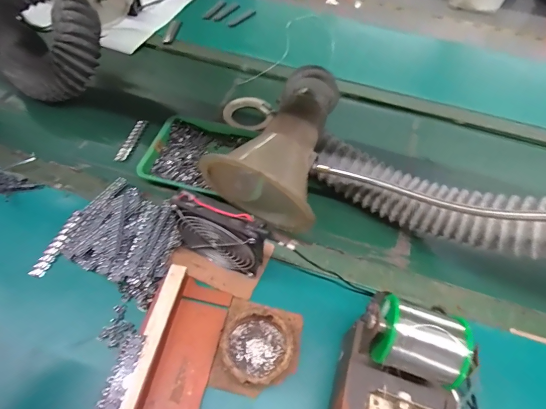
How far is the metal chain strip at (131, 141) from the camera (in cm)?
61.5
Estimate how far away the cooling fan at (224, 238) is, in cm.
43.1
